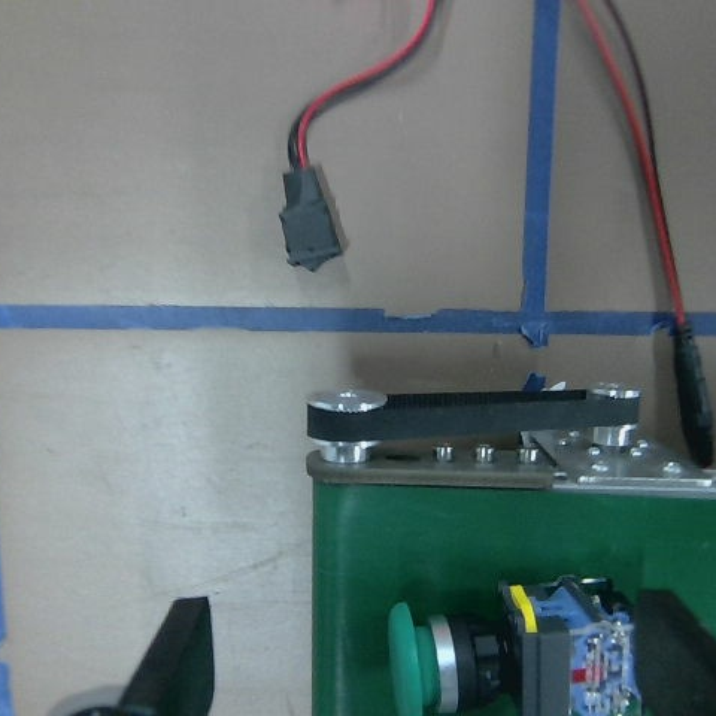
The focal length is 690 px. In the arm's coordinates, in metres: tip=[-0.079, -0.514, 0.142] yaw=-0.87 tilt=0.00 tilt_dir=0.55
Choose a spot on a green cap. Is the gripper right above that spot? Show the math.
Green cap: pixel (413, 664)
Going straight down, the gripper lands at: (402, 512)
Gap right in the image ≈ 0.002 m
Gap up in the image ≈ -0.043 m
Image right, in the arm's axes = (cos(yaw), sin(yaw)) = (cos(-0.87), sin(-0.87)) = (0.645, -0.764)
Image up, in the arm's axes = (-sin(yaw), cos(yaw)) = (0.764, 0.645)
Move = gap right × image right + gap up × image up = 0.002 × (0.645, -0.764) + (-0.043) × (0.764, 0.645) = (-0.032, -0.029) m
Goal = tip + move = (-0.079, -0.514) + (-0.032, -0.029) = (-0.111, -0.543) m
Distance to move = √((-0.032)² + (-0.029)²) = 0.043 m
Lined up (within 0.02 m)? 0.043 ≥ 0.02, so no
